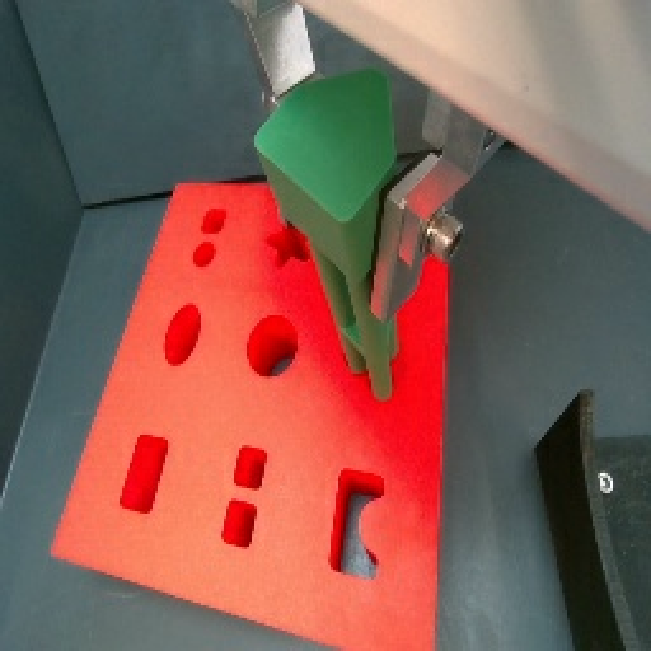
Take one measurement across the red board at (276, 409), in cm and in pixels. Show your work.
Real span ≈ 22.8 cm
Endpoints: (117, 357), (441, 463)
Span in the image = √((441 - 117)² + (463 - 357)²) = 341 px
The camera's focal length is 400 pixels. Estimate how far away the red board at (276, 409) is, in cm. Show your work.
Depth = focal length · real span / span in the image = 400 · 22.8 / 341 = 26.7 cm
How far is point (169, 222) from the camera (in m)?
0.33
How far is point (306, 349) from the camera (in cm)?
26.5
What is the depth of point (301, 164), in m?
0.12
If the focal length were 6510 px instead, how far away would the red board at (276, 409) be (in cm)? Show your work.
Depth = focal length · real span / span in the image = 6510 · 22.8 / 341 = 435.3 cm
